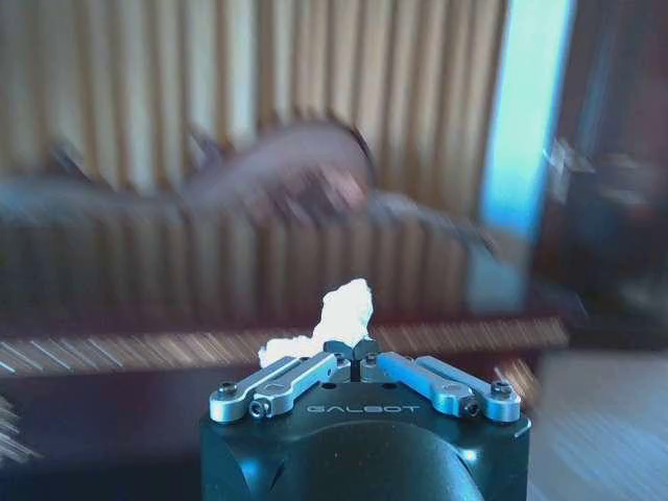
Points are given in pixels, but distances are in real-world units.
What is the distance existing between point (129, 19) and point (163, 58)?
0.771 ft

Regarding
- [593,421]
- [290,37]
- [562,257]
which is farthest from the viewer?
[290,37]

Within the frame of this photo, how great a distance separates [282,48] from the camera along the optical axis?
2.308 metres

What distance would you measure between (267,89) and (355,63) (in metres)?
0.547

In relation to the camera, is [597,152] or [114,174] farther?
[114,174]

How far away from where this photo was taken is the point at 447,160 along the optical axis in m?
2.688

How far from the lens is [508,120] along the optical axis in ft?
6.949

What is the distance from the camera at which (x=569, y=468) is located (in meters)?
1.277

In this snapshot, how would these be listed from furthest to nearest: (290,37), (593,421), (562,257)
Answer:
1. (290,37)
2. (562,257)
3. (593,421)

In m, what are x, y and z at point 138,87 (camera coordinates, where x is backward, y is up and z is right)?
(-2.184, 0.892, -1.031)

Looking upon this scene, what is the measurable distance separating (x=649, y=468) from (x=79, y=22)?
304.5 cm

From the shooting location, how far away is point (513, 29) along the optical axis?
2072mm

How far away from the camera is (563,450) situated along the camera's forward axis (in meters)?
1.352

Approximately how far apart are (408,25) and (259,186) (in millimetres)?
1510

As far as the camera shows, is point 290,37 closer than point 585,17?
No

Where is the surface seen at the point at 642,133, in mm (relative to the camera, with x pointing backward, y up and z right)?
(-1749, 516, 1351)

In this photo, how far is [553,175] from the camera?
5.923 feet

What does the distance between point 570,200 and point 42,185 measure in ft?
7.521

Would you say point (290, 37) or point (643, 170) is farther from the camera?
point (290, 37)

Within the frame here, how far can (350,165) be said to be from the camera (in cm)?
191.4

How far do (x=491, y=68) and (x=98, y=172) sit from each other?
2442mm

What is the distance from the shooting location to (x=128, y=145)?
88.68 inches

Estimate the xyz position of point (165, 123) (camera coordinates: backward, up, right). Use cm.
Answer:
(-225.8, 71.7, -91.2)
